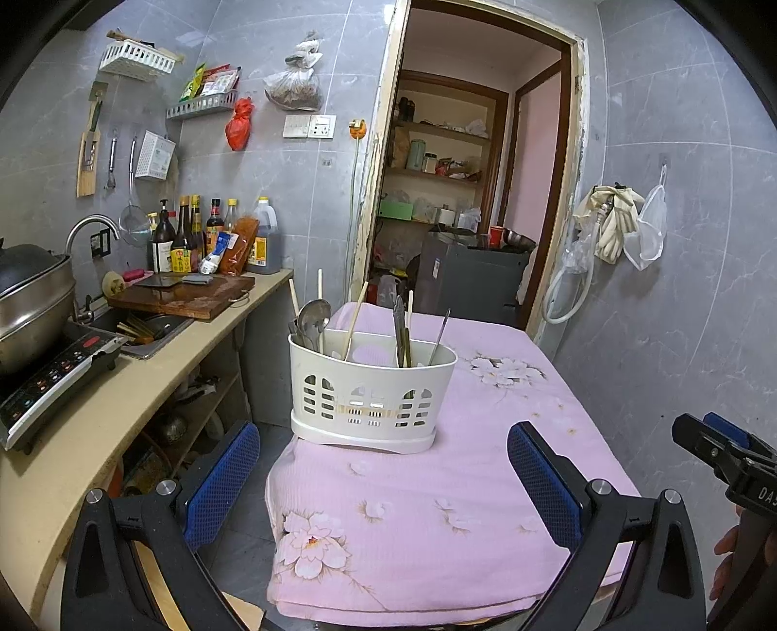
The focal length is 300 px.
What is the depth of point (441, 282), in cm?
137.3
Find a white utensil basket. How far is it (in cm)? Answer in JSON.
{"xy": [344, 402], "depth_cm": 31.7}
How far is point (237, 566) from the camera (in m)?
0.641
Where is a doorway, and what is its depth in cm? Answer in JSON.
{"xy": [567, 154], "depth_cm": 80.3}
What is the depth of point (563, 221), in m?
0.897
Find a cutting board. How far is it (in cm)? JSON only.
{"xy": [190, 301], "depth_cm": 57.8}
